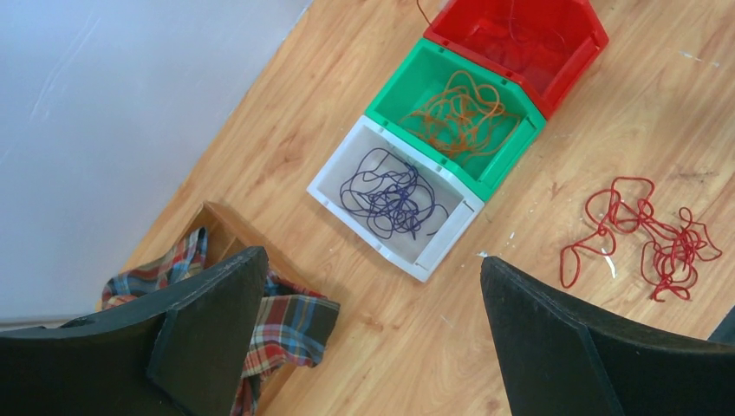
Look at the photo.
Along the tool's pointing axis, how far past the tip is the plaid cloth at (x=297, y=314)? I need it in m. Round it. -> 0.10 m
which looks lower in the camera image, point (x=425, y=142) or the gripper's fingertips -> the gripper's fingertips
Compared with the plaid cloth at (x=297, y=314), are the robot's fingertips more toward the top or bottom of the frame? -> top
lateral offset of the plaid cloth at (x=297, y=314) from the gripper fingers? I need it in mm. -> left 87 mm
